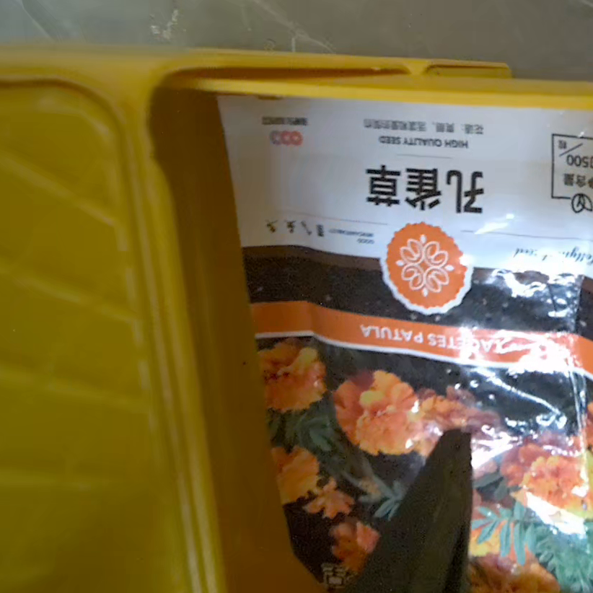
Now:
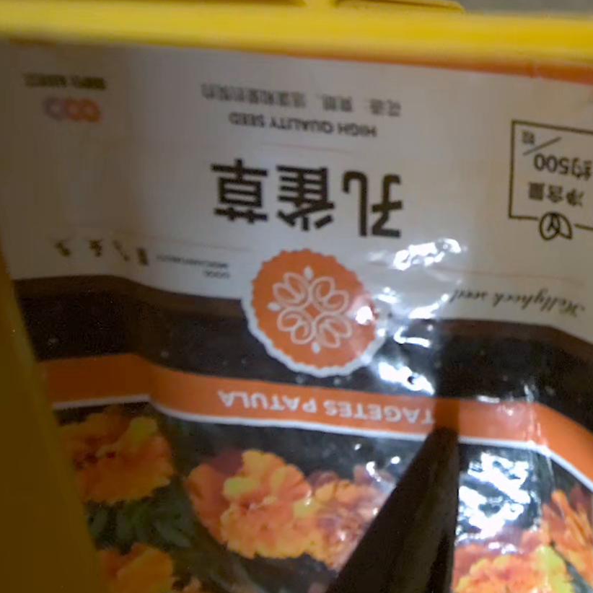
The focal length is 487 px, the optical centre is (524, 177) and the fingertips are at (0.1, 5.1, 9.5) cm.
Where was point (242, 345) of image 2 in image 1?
[378, 291]
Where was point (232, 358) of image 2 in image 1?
[371, 301]
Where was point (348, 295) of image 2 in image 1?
[447, 254]
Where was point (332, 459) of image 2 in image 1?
[432, 380]
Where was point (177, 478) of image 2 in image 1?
[327, 394]
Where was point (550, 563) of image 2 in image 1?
[588, 463]
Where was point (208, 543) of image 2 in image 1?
[344, 446]
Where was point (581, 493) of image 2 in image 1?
out of view
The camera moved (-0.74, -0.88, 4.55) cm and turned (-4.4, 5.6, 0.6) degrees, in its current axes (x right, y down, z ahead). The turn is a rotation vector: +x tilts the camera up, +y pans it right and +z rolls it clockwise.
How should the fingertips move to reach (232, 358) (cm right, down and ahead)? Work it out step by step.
Match in image 1: (371, 301)
Lens distortion: small
Without the rotation = (371, 301) rotated by (4.4, -5.6, -0.6) degrees = (321, 267)
Disparity in y = 267 - 358 = -91 px
Pixels from centre = 267 - 177 = 90 px
Depth = (focal length * move down - pixels from centre * move ahead) / disparity = (487 * (-0.88) - 90 * 4.55) / (-91) = (-428.56 - 409.5) / (-91) = -838.06 / (-91) = 9.2 cm
Right of the camera ~ -5.6 cm
Down from the camera ~ 3.2 cm
Offset = (right, down, depth) - fingertips = (-5.6, 3.2, 9.2) - (0.1, 5.1, 9.5) = (-5.7, -1.9, -0.3) cm
Is that point where the fingertips would close? no
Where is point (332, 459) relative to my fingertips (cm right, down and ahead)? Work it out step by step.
Match in image 1: (432, 380)
Lens distortion: small
Without the rotation = (432, 380) rotated by (4.4, -5.6, -0.6) degrees = (387, 343)
Disparity in y = 343 - 459 = -116 px
Pixels from centre = 343 - 177 = 166 px
Depth = (focal length * move down - pixels from centre * move ahead) / disparity = (487 * (-0.88) - 166 * 4.55) / (-116) = (-428.56 - 755.3) / (-116) = -1183.86 / (-116) = 10.2 cm
Right of the camera ~ -4.0 cm
Down from the camera ~ 5.5 cm
Offset = (right, down, depth) - fingertips = (-4.0, 5.5, 10.2) - (0.1, 5.1, 9.5) = (-4.1, 0.4, 0.7) cm
Is that point where the fingertips would close? maybe
